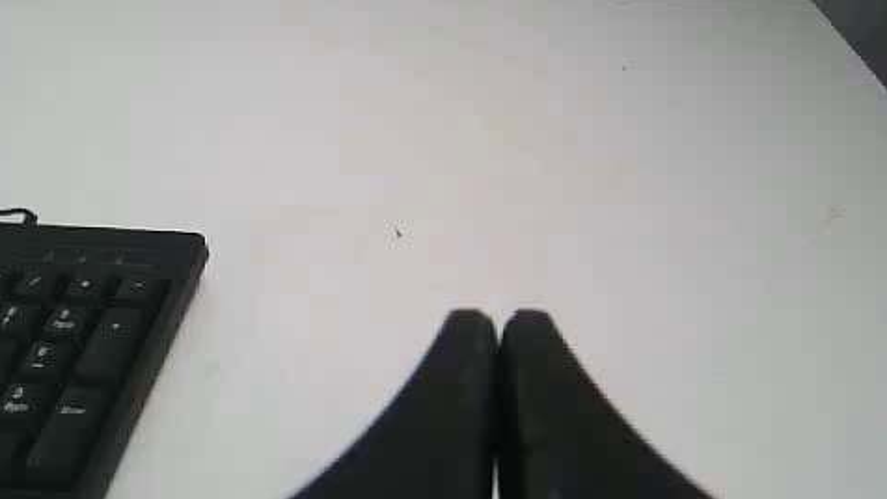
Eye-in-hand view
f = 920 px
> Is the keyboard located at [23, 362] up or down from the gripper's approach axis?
down
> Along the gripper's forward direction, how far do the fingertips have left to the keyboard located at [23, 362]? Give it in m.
roughly 0.190 meters
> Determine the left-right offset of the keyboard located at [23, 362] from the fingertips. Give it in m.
left 0.167 meters
